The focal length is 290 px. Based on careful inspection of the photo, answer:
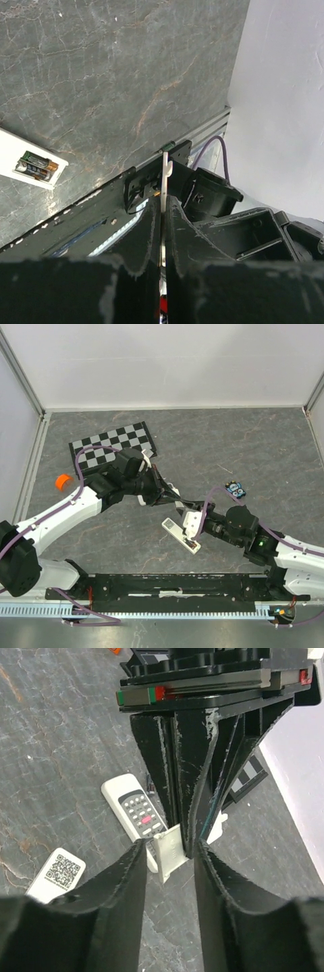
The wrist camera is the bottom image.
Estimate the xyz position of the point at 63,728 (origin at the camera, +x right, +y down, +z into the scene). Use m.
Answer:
(-0.128, -0.106, 0.385)

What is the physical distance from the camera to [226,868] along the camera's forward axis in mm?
102

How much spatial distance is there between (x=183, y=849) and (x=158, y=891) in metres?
0.217

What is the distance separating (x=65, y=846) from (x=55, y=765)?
10.2 cm

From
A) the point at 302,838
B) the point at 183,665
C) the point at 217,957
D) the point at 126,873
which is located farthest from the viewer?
the point at 302,838

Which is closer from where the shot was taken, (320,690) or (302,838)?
(320,690)

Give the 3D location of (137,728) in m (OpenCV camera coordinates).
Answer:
(-0.012, -0.043, 0.153)

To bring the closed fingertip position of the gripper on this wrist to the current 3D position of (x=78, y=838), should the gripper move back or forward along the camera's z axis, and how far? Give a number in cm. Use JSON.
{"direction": "forward", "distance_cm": 18.4}

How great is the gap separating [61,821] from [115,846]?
2.73 inches

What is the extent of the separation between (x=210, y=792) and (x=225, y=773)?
0.017 m

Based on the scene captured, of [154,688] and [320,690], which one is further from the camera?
[320,690]

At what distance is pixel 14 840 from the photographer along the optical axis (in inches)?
11.51

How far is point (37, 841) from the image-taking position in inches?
12.01

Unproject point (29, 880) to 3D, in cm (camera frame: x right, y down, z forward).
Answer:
(-12.8, 6.7, 28.5)

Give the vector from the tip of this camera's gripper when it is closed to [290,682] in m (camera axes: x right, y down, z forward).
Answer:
(0.066, -0.087, 0.006)

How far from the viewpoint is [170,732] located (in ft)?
0.473

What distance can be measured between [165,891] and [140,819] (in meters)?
0.097

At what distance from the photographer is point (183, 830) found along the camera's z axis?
156 millimetres

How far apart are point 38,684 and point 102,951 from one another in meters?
0.414

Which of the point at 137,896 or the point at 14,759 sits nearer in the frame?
the point at 137,896

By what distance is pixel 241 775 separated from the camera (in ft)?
1.713

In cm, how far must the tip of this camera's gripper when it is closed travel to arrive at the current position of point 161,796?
2.7

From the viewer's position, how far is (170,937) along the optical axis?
34.8 centimetres

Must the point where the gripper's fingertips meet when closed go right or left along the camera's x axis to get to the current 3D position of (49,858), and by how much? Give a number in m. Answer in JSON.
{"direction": "left", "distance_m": 0.114}

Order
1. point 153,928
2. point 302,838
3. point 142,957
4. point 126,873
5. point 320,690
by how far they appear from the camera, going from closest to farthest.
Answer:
point 126,873, point 320,690, point 142,957, point 153,928, point 302,838

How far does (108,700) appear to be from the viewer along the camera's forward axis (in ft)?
1.496

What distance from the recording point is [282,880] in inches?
20.94
